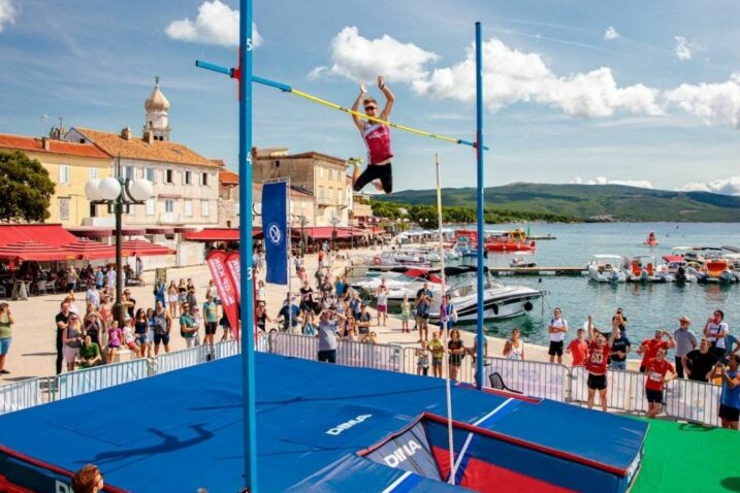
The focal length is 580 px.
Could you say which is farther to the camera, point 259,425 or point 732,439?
point 732,439

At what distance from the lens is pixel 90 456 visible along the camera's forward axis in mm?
6344

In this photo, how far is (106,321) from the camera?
1555cm

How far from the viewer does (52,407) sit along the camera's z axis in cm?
814

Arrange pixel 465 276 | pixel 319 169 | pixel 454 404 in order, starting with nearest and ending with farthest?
pixel 454 404, pixel 465 276, pixel 319 169

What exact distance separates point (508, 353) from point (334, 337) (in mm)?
4040

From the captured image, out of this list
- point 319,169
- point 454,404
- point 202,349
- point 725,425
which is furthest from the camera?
point 319,169

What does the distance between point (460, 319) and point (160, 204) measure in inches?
1242

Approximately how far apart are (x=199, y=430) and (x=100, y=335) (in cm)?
795

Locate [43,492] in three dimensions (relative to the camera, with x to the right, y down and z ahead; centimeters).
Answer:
(-347, 262, 614)

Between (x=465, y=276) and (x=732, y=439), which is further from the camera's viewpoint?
(x=465, y=276)

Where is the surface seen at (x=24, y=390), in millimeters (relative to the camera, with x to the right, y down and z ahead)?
(-5863, 2441, 9789)

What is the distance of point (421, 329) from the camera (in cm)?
1902

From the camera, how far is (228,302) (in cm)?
1155

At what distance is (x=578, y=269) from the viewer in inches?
2169

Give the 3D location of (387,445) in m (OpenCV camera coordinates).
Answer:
(0.21, 2.34, 6.80)

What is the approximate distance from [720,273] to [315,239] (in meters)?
38.1

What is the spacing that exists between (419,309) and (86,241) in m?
20.3

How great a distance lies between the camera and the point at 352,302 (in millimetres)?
19719

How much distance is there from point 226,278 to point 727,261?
50859 millimetres

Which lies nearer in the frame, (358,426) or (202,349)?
(358,426)

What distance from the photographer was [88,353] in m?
12.3

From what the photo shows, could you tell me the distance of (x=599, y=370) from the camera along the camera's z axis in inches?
435
